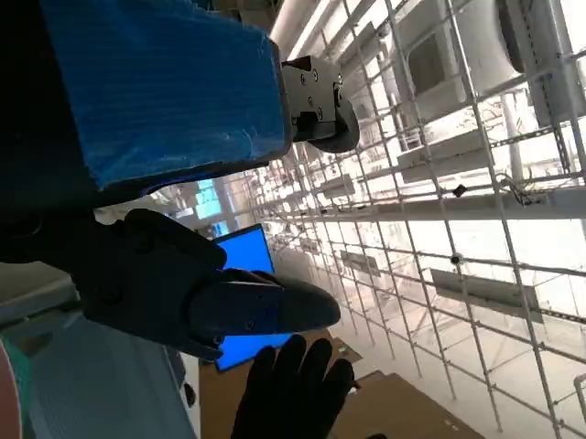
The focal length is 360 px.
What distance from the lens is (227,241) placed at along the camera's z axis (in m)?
1.149

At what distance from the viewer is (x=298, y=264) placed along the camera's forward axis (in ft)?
18.779

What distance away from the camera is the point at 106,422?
0.917 meters

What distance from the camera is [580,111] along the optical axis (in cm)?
188.0

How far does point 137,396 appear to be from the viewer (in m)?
0.954

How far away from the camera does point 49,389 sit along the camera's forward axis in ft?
2.977

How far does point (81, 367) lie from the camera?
0.938 m
